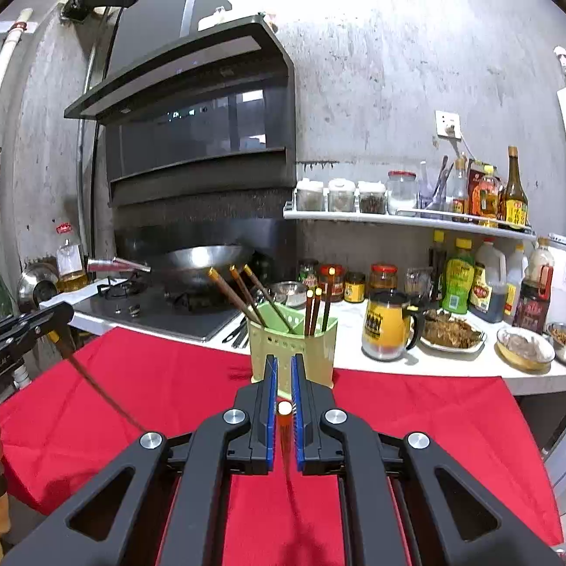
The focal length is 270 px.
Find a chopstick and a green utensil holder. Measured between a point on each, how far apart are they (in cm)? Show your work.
Chopstick: pixel (213, 274), depth ≈ 38.7 cm
Green utensil holder: pixel (273, 341), depth ≈ 41.1 cm
Difference across the image ≈ 13.5 cm
Depth difference = 41.1 - 38.7 = 2.4 cm
Straight-line distance = sqrt(difference across the image^2 + depth difference^2) = sqrt(13.5^2 + 2.4^2) = 13.7 cm
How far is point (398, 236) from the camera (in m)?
0.791
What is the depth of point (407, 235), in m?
0.779
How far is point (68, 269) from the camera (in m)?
1.040
